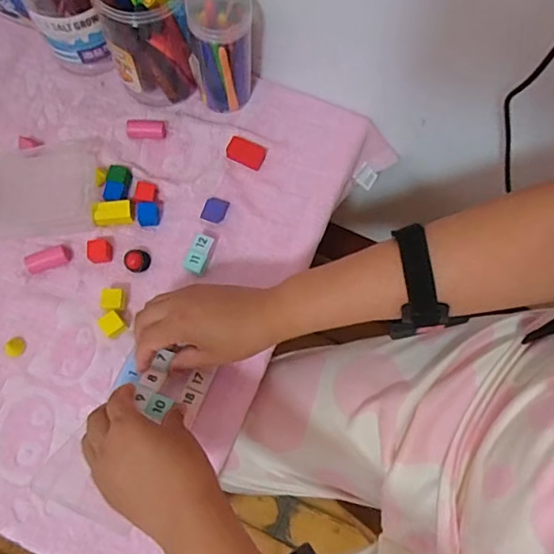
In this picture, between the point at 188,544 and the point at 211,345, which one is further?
the point at 211,345

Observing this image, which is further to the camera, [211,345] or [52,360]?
[52,360]

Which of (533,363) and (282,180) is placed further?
(282,180)

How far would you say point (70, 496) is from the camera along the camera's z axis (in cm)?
49.2

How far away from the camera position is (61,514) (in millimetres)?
489

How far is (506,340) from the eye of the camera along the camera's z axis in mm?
463

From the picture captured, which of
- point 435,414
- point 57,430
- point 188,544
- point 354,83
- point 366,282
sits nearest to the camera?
point 188,544

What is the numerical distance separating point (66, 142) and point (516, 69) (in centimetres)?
49.9

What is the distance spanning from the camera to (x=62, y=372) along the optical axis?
0.529 m

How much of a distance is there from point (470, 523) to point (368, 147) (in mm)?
435

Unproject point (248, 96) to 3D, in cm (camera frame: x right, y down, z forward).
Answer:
(-3.6, -22.6, 63.8)

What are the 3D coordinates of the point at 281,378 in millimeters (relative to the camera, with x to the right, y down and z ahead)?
(5, 109, 549)

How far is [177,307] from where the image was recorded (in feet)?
1.413

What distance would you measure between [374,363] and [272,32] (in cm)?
38.9

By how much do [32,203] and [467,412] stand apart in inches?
19.91

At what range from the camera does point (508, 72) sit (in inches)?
20.27

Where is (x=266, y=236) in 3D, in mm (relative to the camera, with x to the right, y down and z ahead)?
(-12, -46, 571)

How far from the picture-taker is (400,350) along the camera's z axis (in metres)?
0.498

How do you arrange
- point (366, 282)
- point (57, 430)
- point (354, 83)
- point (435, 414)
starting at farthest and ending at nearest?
point (354, 83) > point (57, 430) > point (435, 414) > point (366, 282)

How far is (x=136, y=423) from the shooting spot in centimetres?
39.0

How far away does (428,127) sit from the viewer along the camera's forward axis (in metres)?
0.606

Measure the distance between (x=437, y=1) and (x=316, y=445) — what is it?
1.450ft

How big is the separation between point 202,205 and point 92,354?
7.88 inches
